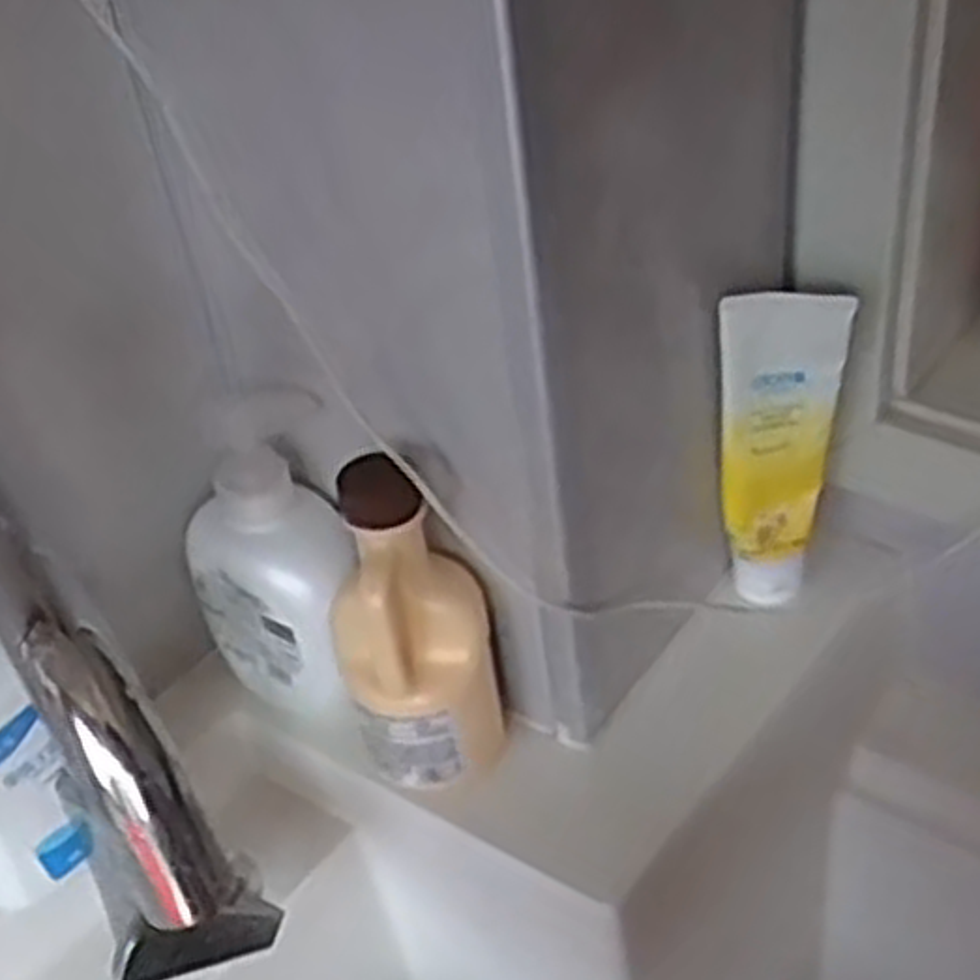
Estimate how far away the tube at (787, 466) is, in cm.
66.3
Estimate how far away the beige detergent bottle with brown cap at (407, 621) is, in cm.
59.7
